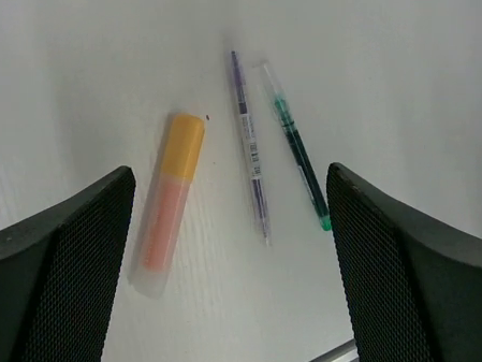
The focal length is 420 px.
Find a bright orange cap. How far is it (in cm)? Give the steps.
Location: (180, 156)
Edges: (175, 177), (191, 115)
Size in pixels = √((191 − 175)² + (177 − 115)²) = 64 px
Real size ≈ 4.1 cm
Depth = focal length × real size / size in pixels = 420 × 4.1 / 64 = 26.9 cm
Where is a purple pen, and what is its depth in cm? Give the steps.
Location: (250, 151)
Edges: (231, 52), (268, 244)
Size in pixels = √((268 − 231)² + (244 − 52)²) = 196 px
Real size ≈ 14.5 cm
Depth = focal length × real size / size in pixels = 420 × 14.5 / 196 = 31.1 cm
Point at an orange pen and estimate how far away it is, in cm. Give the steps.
Location: (186, 134)
Edges: (144, 294), (190, 115)
Size in pixels = √((190 − 144)² + (294 − 115)²) = 185 px
Real size ≈ 12.2 cm
Depth = focal length × real size / size in pixels = 420 × 12.2 / 185 = 27.7 cm
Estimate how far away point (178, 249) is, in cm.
28.7
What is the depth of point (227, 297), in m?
0.301
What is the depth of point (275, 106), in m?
0.318
